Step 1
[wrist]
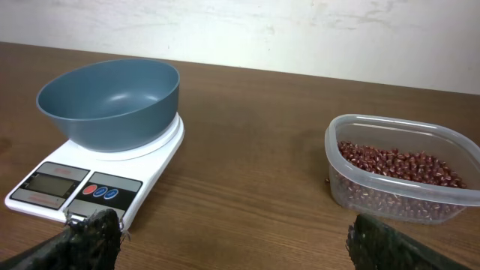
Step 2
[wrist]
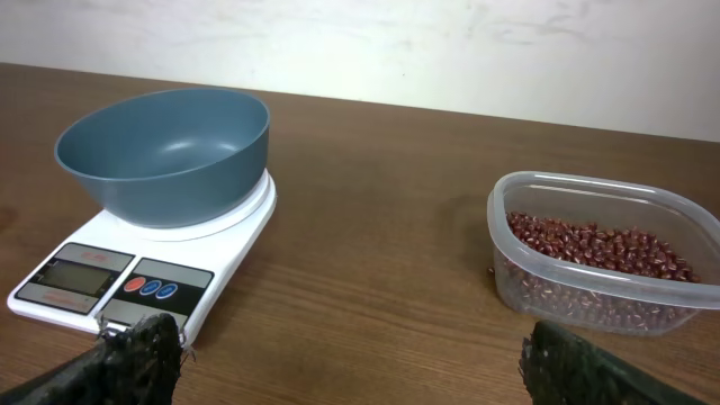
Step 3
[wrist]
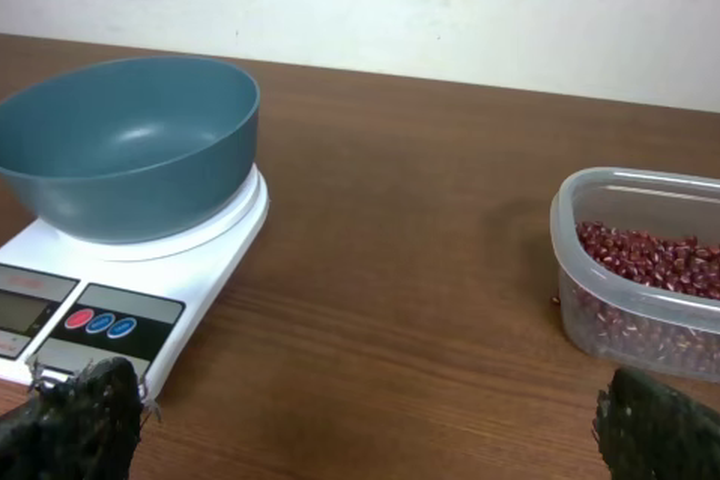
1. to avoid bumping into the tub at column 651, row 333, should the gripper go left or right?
Left.
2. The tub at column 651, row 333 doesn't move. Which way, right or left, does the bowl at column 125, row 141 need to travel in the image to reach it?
Right.
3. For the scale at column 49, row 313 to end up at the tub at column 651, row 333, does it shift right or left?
Right.
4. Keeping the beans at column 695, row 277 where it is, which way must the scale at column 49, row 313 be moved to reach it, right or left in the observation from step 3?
Right.
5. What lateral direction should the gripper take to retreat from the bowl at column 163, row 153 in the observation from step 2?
Right.
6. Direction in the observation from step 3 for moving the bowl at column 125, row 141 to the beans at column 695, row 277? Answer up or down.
Down.
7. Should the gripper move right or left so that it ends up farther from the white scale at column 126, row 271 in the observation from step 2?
Right.
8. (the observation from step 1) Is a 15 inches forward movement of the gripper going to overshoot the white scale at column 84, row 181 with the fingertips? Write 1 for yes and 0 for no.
1
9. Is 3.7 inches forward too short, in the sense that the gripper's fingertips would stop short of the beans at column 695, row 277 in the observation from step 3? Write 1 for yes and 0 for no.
1
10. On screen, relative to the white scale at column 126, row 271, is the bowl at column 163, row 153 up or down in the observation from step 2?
Up.
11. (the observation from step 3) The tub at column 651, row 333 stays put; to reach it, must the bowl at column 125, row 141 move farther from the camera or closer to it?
Closer.
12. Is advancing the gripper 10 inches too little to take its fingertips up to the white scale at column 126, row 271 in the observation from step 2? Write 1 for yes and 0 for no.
0
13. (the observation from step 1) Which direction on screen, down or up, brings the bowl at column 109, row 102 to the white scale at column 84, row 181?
Down.
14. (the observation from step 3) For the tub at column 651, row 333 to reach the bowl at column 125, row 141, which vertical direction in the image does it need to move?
Up.
